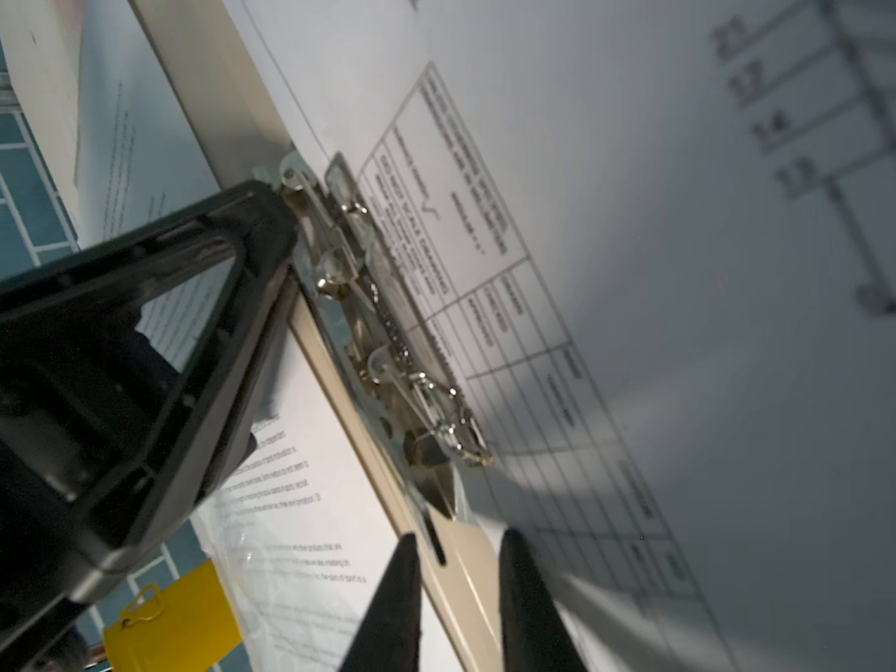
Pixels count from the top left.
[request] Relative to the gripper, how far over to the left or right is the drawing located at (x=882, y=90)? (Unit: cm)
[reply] About 3.9 cm right.
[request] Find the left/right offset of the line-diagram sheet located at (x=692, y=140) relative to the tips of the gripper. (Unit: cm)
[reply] 2.7 cm right, approximately.
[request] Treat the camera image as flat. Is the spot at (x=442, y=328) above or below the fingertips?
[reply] The spot at (x=442, y=328) appears above the fingertips in the camera image.
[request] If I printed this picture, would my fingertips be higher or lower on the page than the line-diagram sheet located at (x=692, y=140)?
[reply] In the picture, the fingertips appear lower than the line-diagram sheet located at (x=692, y=140).
